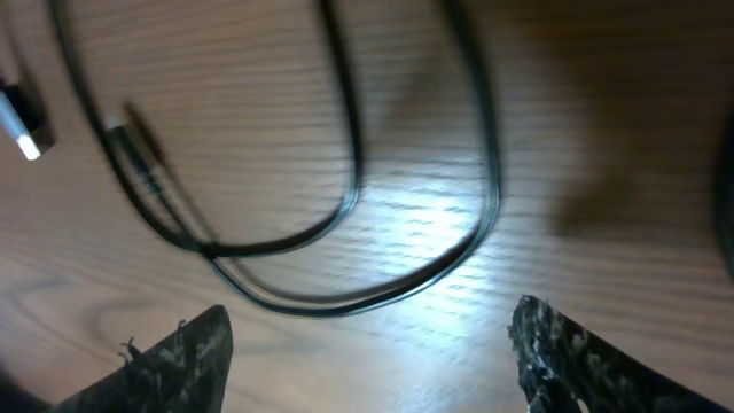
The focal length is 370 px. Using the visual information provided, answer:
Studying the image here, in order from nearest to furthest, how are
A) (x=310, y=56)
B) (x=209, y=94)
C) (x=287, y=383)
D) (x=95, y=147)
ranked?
(x=310, y=56), (x=209, y=94), (x=95, y=147), (x=287, y=383)

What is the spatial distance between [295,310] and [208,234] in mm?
53

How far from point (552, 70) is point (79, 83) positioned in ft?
0.609

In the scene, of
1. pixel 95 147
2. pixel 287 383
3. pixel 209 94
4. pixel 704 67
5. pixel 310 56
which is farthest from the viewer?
pixel 287 383

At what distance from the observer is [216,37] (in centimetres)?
12.6

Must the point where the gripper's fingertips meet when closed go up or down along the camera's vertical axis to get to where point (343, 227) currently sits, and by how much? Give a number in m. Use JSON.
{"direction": "up", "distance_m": 0.026}

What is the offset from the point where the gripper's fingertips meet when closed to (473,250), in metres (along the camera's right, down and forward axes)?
(0.037, -0.020, 0.029)

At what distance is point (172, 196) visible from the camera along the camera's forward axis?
0.170 metres

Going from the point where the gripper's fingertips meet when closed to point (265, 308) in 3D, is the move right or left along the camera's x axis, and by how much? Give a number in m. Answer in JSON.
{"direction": "left", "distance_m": 0.047}

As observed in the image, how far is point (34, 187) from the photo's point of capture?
8.36 inches

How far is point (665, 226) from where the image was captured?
0.099 metres

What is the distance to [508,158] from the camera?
10.7 cm

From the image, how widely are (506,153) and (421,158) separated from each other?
2.5 centimetres

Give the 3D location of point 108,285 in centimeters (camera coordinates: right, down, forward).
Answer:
(-15.8, 5.0, 22.9)

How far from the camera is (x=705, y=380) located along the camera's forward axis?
11.2 cm

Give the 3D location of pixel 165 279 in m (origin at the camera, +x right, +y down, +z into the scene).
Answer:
(-0.108, 0.041, 0.201)

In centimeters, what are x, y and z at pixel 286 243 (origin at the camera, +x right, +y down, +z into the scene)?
(-3.2, 1.6, 15.5)

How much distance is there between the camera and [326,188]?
13.5cm

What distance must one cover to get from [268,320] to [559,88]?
0.156 meters

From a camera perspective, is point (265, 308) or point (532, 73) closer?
point (532, 73)

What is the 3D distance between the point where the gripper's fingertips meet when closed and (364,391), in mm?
99

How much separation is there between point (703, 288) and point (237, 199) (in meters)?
0.157

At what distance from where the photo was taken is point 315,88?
120mm

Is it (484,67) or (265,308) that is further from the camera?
(265,308)

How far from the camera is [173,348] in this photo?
2.85 inches

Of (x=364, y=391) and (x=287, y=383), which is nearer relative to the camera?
(x=364, y=391)

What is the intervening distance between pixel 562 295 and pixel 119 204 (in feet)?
0.664
